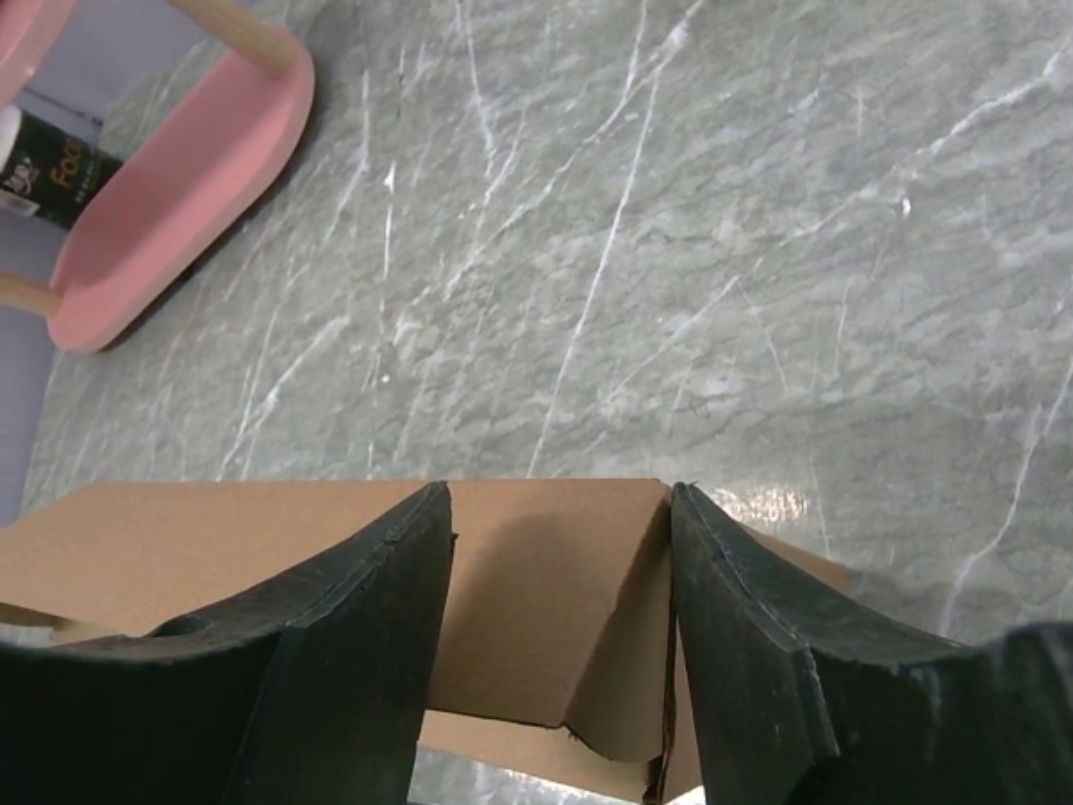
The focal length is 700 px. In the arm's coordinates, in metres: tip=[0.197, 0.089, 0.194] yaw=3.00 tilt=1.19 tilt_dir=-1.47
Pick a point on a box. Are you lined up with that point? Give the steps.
Box: pixel (557, 686)
Where the gripper would land if it went straight down: (580, 507)
Offset right in the image ≈ 0.011 m, after correcting for the viewing angle (in raw pixels, the point is left of the landing spot)
Offset up in the image ≈ -0.034 m
Image right, in the arm's axes = (cos(yaw), sin(yaw)) = (cos(3.00), sin(3.00)) = (-0.990, 0.141)
Image up, in the arm's axes = (-sin(yaw), cos(yaw)) = (-0.141, -0.990)
Move = offset right * image right + offset up * image up = 0.011 * (-0.990, 0.141) + (-0.034) * (-0.141, -0.990) = (-0.006, 0.035) m
Target = tip + move = (0.197, 0.089) + (-0.006, 0.035) = (0.191, 0.124) m
Length of the move = sqrt((-0.006)^2 + 0.035^2) = 0.036 m
Lined up (within 0.02 m)? 0.036 >= 0.02, so no
